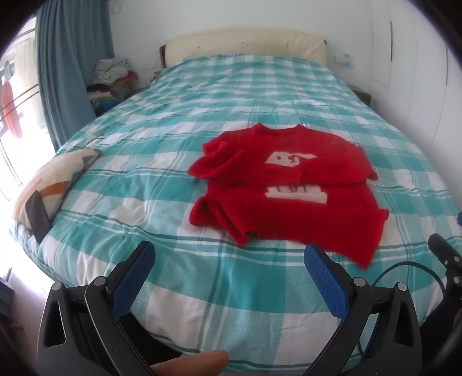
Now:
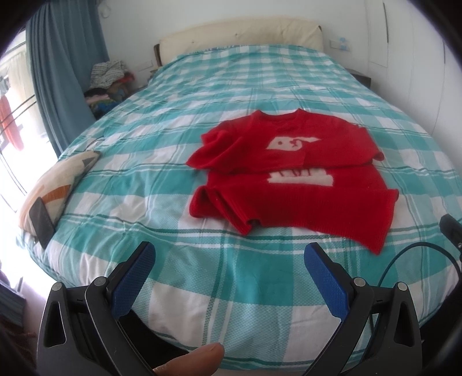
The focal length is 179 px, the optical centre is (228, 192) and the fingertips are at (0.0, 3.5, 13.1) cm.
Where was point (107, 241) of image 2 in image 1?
[106, 242]
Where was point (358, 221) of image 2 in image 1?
[349, 238]
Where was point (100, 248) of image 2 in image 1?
[99, 248]
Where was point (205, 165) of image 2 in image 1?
[206, 175]
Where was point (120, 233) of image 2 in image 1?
[120, 235]
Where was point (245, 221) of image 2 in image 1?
[242, 233]
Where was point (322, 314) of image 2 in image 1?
[311, 321]
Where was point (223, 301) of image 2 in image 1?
[219, 306]
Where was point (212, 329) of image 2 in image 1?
[208, 332]
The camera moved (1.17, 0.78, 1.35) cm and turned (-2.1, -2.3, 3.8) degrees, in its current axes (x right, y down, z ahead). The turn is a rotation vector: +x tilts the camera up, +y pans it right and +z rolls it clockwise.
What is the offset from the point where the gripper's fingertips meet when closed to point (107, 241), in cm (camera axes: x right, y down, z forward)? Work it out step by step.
In image 1: (106, 242)
Lens distortion: noticeable, but triangulation still works here
Corrected for the turn = (106, 242) rotated by (2.1, 2.3, -3.8) degrees = (121, 241)
Parallax in x = 121 − 107 = 14 px
Pixels from centre = 121 − 228 = -107 px
Depth = (focal length × move right − pixels from centre × move ahead) ÷ parallax = (179 × 1.17 − (-107) × 1.35) ÷ 14 = (209.43 − (-144.45)) ÷ 14 = 353.88 ÷ 14 = 25.3 cm
Right of the camera ≈ -21.4 cm
Down from the camera ≈ 8.6 cm
Offset = (right, down, depth) − fingertips = (-21.4, 8.6, 25.3) − (0.0, 3.5, 13.1) = (-21.4, 5.1, 12.2) cm
Between the fingers? no
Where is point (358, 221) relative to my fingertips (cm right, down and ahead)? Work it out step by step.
In image 1: (349, 238)
Lens distortion: too large to triangulate
Depth by eye ≈ 21.1 cm
Right of the camera ≈ 19.3 cm
Down from the camera ≈ 4.4 cm
Offset = (right, down, depth) − fingertips = (19.3, 4.4, 21.1) − (0.0, 3.5, 13.1) = (19.3, 0.9, 8.0) cm
Between the fingers? no
